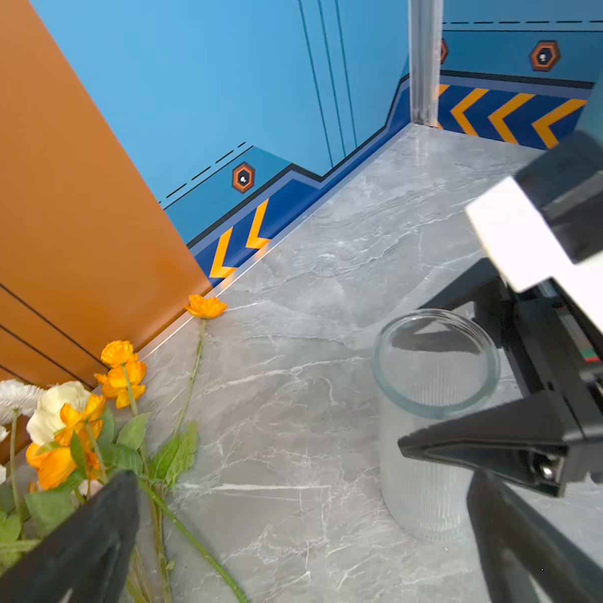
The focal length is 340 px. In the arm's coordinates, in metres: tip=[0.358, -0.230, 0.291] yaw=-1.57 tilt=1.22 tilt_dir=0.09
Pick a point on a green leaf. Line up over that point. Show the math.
Green leaf: pixel (50, 505)
Going straight down, the gripper lands at: (376, 580)
Offset right in the picture ≈ -0.318 m
Offset up in the picture ≈ 0.060 m
Picture right, in the arm's axes = (cos(yaw), sin(yaw)) = (cos(-1.57), sin(-1.57)) = (0.001, -1.000)
Picture up, in the arm's axes = (-sin(yaw), cos(yaw)) = (1.000, 0.001)
Move = offset right × picture right + offset up × picture up = -0.318 × (0.001, -1.000) + 0.060 × (1.000, 0.001) = (0.060, 0.318) m
Target = tip + move = (0.358, -0.230) + (0.060, 0.318) = (0.418, 0.088) m
Length of the move = √(0.060² + 0.318²) = 0.324 m
Lined up already (within 0.02 m)? 0.324 ≥ 0.02, so no
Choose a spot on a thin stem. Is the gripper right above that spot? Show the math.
Thin stem: pixel (181, 417)
Going straight down, the gripper lands at: (376, 580)
Offset right in the picture ≈ -0.225 m
Offset up in the picture ≈ 0.159 m
Picture right, in the arm's axes = (cos(yaw), sin(yaw)) = (cos(-1.57), sin(-1.57)) = (0.001, -1.000)
Picture up, in the arm's axes = (-sin(yaw), cos(yaw)) = (1.000, 0.001)
Move = offset right × picture right + offset up × picture up = -0.225 × (0.001, -1.000) + 0.159 × (1.000, 0.001) = (0.159, 0.225) m
Target = tip + move = (0.358, -0.230) + (0.159, 0.225) = (0.517, -0.005) m
Length of the move = √(0.159² + 0.225²) = 0.276 m
Lined up (within 0.02 m)? 0.276 ≥ 0.02, so no
